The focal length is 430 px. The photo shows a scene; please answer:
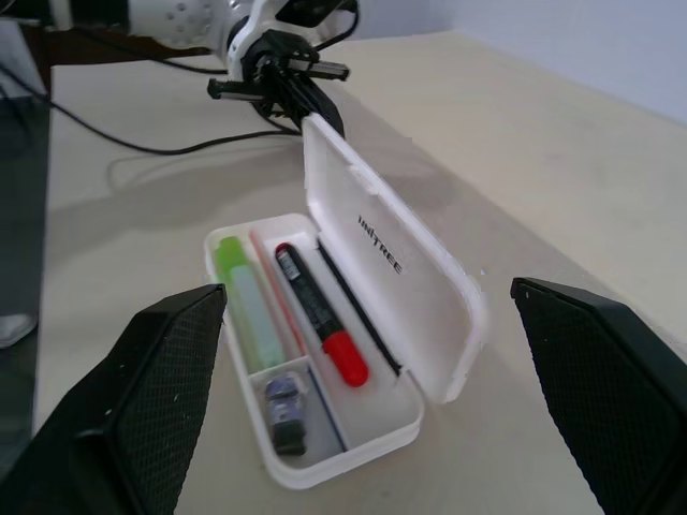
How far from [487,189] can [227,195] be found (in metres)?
0.252

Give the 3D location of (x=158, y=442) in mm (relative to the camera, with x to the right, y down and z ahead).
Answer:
(-28, 29, 65)

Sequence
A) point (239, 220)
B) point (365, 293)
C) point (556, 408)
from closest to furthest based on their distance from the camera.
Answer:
point (556, 408) → point (365, 293) → point (239, 220)

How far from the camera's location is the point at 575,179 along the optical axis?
44.4 centimetres

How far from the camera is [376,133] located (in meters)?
0.499

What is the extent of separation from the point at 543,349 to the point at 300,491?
0.167 metres

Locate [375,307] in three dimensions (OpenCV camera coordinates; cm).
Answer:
(2.4, 3.2, 27.7)

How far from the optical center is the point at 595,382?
0.234 feet

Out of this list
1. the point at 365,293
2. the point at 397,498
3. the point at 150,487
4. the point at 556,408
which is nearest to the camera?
the point at 150,487

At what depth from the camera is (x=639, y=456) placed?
61 mm

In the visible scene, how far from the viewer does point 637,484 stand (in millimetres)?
62

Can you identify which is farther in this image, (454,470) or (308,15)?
(308,15)

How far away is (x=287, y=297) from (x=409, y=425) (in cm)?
12.5

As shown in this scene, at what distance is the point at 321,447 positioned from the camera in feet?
0.741

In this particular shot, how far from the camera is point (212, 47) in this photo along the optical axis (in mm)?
358

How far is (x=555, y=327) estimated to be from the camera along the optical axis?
0.084 metres

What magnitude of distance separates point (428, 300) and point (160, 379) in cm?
17.3

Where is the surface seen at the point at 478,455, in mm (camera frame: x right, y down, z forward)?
(74, 106, 225)

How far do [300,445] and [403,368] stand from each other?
0.238ft

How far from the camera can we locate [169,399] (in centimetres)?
6.9

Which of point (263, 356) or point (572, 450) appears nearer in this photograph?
point (572, 450)

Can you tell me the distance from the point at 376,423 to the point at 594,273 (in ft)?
0.735

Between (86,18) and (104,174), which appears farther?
(104,174)
